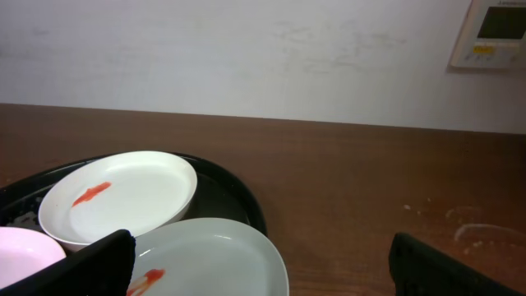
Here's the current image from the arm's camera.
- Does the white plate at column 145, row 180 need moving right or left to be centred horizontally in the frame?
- Right
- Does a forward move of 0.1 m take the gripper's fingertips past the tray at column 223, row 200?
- No
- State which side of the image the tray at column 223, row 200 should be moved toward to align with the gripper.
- Right
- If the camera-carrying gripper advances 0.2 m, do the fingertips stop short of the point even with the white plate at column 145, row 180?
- Yes
